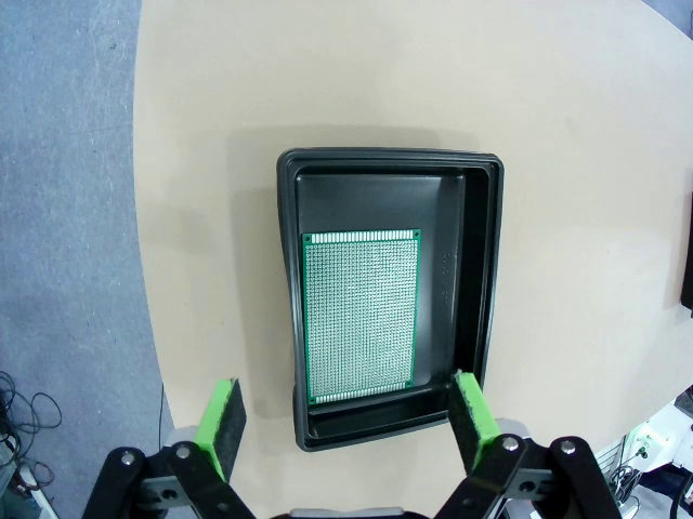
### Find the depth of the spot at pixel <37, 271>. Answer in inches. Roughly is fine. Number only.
36

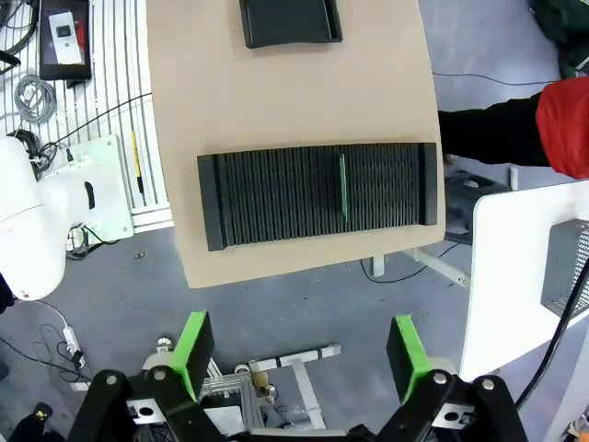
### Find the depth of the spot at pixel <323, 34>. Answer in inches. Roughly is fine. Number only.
23

